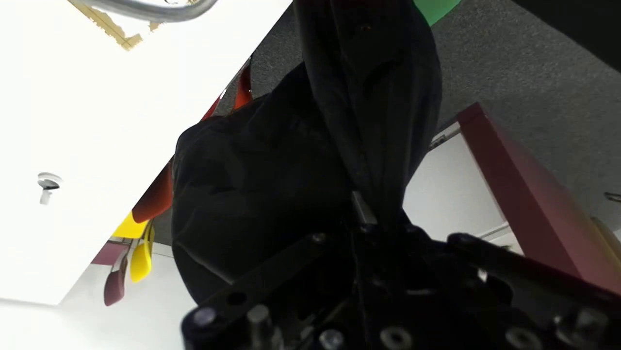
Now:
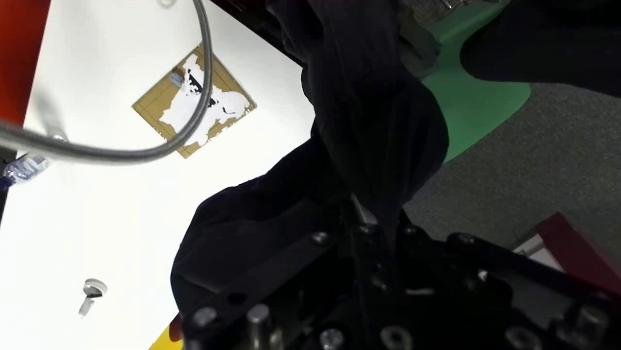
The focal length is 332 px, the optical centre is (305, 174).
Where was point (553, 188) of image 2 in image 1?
[476, 80]
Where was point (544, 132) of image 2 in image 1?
[477, 27]
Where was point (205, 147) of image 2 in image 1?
[148, 40]
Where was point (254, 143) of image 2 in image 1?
[201, 37]
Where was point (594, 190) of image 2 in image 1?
[508, 83]
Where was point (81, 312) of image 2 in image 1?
[42, 202]
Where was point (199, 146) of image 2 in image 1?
[141, 38]
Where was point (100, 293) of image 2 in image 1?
[56, 185]
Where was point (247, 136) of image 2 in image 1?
[193, 30]
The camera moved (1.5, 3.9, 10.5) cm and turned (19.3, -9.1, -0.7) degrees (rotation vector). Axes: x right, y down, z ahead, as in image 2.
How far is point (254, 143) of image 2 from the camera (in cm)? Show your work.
In image 1: (201, 37)
Lens distortion: small
Corrected for the turn = (201, 37) rotated by (-19.3, 9.1, 0.7) degrees = (263, 158)
Disparity in y = 158 - 143 = 15 px
Pixels from centre = 158 - 174 = -16 px
Depth = (focal length * move down - pixels from centre * move ahead) / disparity = (332 * 3.9 - (-16) * 10.5) / 15 = (1294.8 - (-168)) / 15 = 1462.8 / 15 = 97.5 cm
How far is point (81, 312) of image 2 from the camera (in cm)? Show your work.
In image 1: (42, 202)
Lens distortion: small
Corrected for the turn = (42, 202) rotated by (-19.3, 9.1, 0.7) degrees = (101, 310)
Disparity in x = 101 - 81 = 20 px
Pixels from centre = 101 - 305 = -204 px
Depth = (focal length * move right - pixels from centre * move ahead) / disparity = (332 * 1.5 - (-204) * 10.5) / 20 = (498 - (-2142)) / 20 = 2640 / 20 = 132.0 cm
